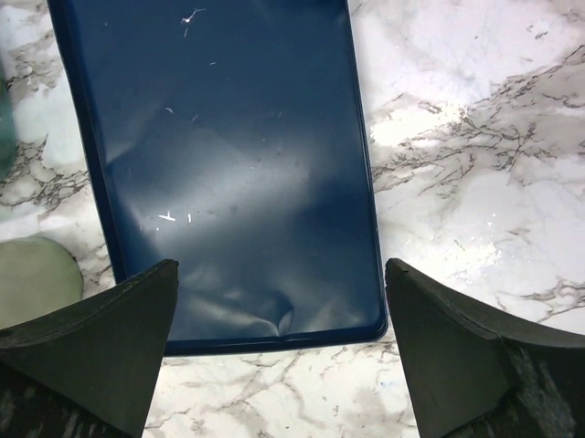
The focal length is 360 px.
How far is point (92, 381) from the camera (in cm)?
8.7
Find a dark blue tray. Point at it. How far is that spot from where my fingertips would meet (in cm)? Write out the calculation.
Where the fingertips would meet: at (280, 268), depth ≈ 14.9 cm
Dark blue tray: at (220, 116), depth ≈ 27.0 cm
Ahead = object depth - fingertip depth = 27.0 - 14.9 = 12.1 cm
Right of the fingertips ≈ -5.0 cm
Down from the fingertips ≈ -9.9 cm
Distance = √(ahead² + right² + down²) = √(12.1² + (-5.0)² + (-9.9)²) = 16.4 cm
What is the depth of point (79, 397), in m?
0.081
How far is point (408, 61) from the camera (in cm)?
24.6
